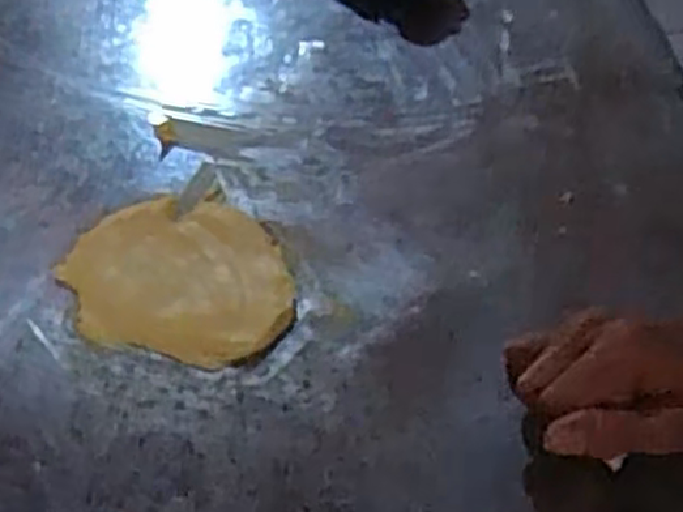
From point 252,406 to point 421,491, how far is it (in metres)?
0.089

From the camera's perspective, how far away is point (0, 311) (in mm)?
498

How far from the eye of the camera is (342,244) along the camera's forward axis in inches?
21.56

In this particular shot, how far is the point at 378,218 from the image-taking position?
0.564 m

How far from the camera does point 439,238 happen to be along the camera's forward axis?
1.856 feet

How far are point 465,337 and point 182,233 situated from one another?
161mm

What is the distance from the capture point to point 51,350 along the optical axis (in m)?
0.487

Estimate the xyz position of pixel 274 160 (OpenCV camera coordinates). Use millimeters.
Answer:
(-41, -57, 578)

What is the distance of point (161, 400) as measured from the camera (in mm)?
473

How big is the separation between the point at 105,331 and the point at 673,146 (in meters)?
0.354

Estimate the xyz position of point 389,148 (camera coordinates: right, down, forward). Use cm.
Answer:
(2.7, -6.4, 59.7)

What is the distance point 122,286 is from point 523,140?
262 millimetres

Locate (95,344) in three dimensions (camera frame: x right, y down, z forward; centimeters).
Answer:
(-12.8, 4.6, 49.2)

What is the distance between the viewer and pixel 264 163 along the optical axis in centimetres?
57.6

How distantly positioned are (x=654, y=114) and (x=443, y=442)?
0.267 m

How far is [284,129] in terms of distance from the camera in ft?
1.951

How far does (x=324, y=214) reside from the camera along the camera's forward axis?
21.93 inches
